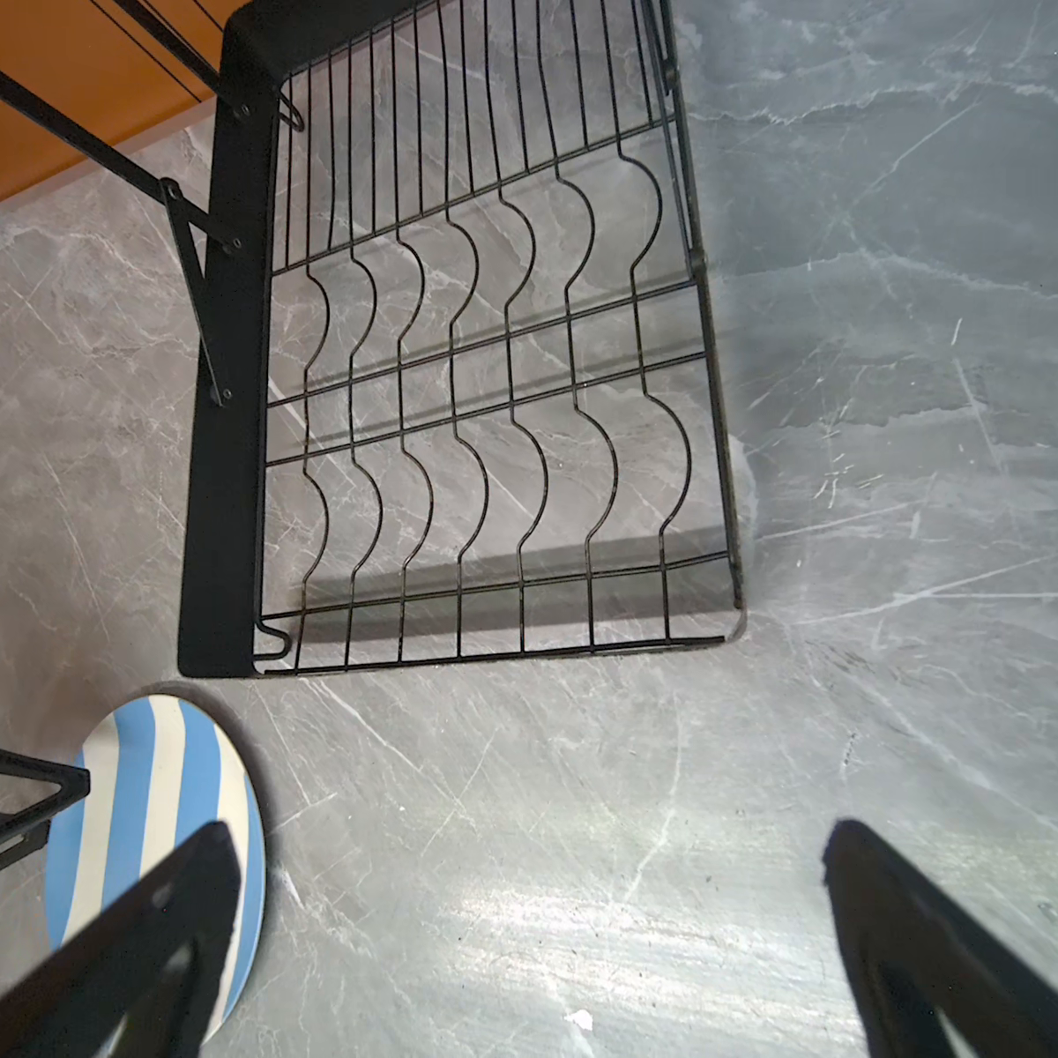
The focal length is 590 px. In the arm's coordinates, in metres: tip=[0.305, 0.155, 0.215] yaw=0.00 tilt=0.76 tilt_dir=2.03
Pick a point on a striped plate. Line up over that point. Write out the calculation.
Striped plate: at (171, 780)
Going straight down, the gripper lands at: (705, 719)
Offset right in the image ≈ -0.352 m
Offset up in the image ≈ -0.053 m
Image right, in the arm's axes = (cos(yaw), sin(yaw)) = (cos(0.00), sin(0.00)) = (1.000, 0.000)
Image up, in the arm's axes = (-sin(yaw), cos(yaw)) = (0.000, 1.000)
Move = offset right × image right + offset up × image up = -0.352 × (1.000, 0.000) + (-0.053) × (0.000, 1.000) = (-0.352, -0.053) m
Target = tip + move = (0.305, 0.155) + (-0.352, -0.053) = (-0.047, 0.102) m
Distance to move = √((-0.352)² + (-0.053)²) = 0.356 m
Already lined up (within 0.02 m)? 0.356 ≥ 0.02, so no
